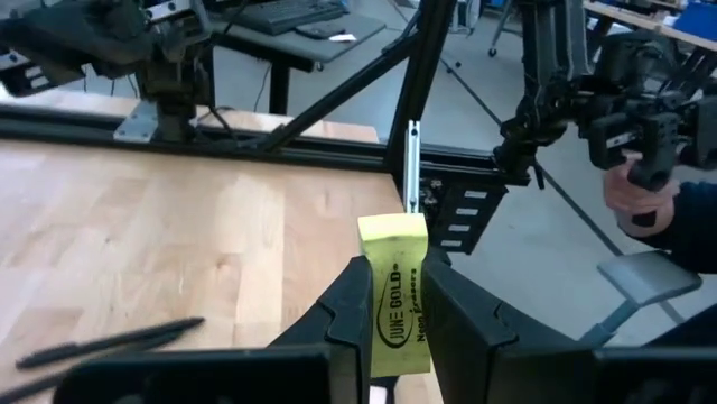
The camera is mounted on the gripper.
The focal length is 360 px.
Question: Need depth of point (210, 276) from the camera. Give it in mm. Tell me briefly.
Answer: In this image, the depth of point (210, 276) is roughly 404 millimeters.

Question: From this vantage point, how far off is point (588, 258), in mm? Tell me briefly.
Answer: Along the camera's viewing axis, point (588, 258) is 1977 millimeters out.

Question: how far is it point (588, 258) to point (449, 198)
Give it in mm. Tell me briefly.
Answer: The actual distance between point (588, 258) and point (449, 198) is close to 1707 millimeters.

